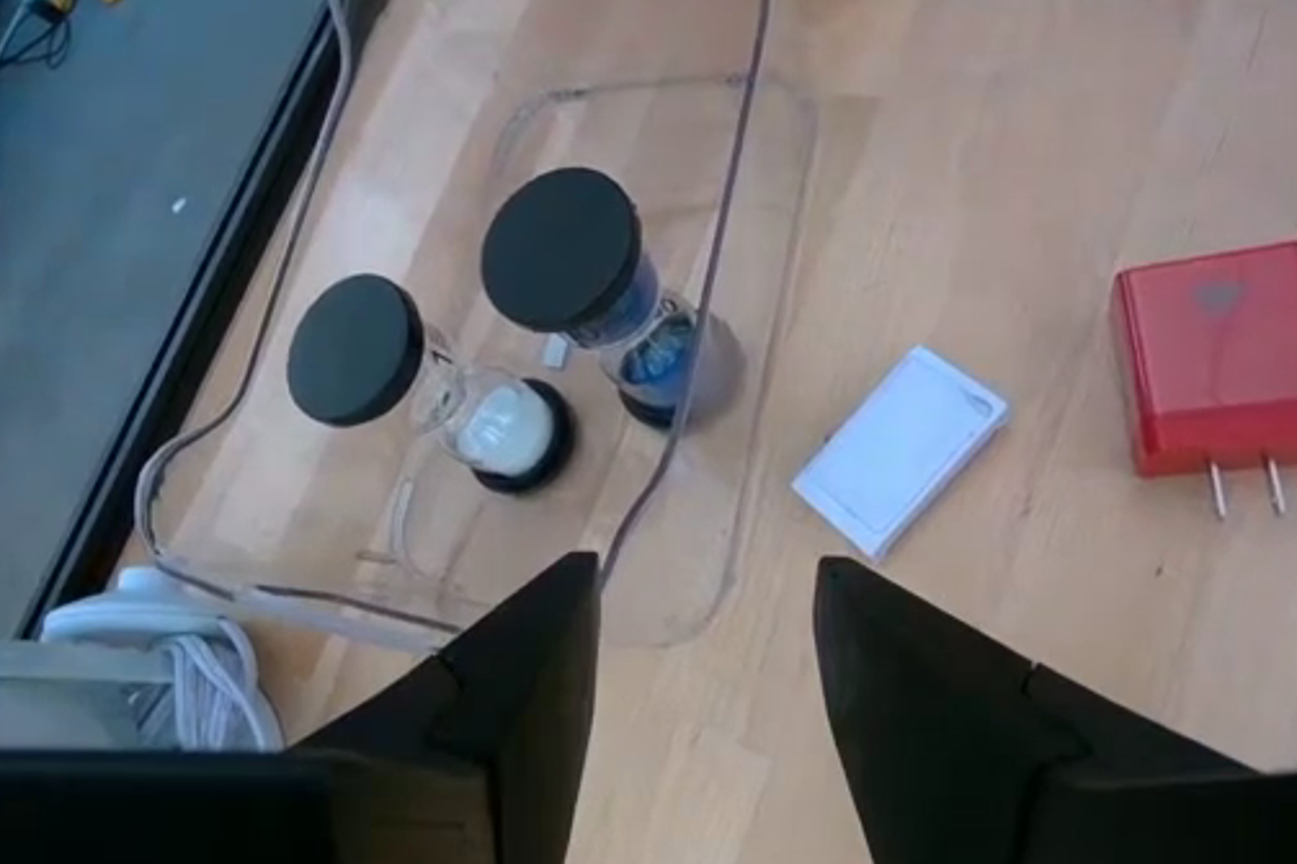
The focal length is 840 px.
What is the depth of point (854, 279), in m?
0.297
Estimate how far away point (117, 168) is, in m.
2.107
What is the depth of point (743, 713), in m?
0.270
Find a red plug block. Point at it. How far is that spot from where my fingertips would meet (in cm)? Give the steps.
Where the fingertips would meet: pixel (703, 590), depth ≈ 11.0 cm
Red plug block: pixel (1233, 385), depth ≈ 21.6 cm
Forward = object depth − fingertip depth = 21.6 − 11.0 = 10.6 cm
Right of the fingertips ≈ 14.9 cm
Down from the fingertips ≈ -3.4 cm
Distance = √(forward² + right² + down²) = √(10.6² + 14.9² + (-3.4)²) = 18.6 cm
